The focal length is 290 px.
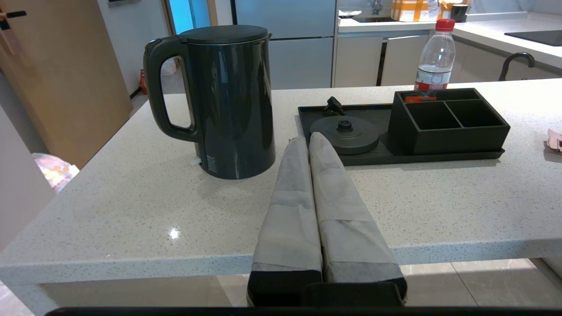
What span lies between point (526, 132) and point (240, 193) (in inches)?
24.01

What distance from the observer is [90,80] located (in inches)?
85.07

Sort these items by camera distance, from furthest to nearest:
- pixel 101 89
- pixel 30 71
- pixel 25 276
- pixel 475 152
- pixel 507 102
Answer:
pixel 101 89
pixel 30 71
pixel 507 102
pixel 475 152
pixel 25 276

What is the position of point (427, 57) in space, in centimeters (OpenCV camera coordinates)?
(29.6, -21.6, 57.9)

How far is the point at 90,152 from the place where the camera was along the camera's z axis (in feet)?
6.894

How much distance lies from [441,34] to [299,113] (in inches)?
12.84

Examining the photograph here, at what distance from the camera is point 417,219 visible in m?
0.405

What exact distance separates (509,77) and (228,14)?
1.527 m

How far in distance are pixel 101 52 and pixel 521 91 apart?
2.754 meters

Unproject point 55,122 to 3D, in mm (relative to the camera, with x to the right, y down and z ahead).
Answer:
(-1417, -259, 1775)

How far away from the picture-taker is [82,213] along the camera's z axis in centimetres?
43.6

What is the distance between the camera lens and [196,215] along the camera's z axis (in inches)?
16.51

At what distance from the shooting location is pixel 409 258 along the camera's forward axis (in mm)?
375

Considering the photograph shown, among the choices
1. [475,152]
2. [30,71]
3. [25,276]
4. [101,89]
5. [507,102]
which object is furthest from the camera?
[101,89]

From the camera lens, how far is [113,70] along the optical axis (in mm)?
2530

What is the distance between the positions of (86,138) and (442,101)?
7.574 feet

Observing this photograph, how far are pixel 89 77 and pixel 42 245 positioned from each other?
2.228 meters

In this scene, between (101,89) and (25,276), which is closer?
(25,276)

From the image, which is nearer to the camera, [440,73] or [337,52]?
[440,73]

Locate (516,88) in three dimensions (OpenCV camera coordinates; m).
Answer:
(0.672, -0.215, 0.812)

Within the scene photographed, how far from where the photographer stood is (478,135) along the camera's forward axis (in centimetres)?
49.7

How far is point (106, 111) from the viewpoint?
236.6 centimetres

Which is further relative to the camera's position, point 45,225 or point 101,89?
point 101,89
